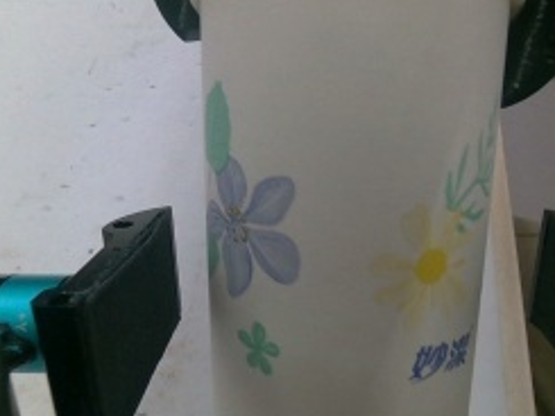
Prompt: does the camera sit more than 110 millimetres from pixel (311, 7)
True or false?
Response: false

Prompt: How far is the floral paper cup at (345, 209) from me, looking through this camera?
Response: approximately 77 millimetres

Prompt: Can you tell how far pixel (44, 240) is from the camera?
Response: approximately 257 millimetres

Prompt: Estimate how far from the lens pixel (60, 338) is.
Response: approximately 72 millimetres

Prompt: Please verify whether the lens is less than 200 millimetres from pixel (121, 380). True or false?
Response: true

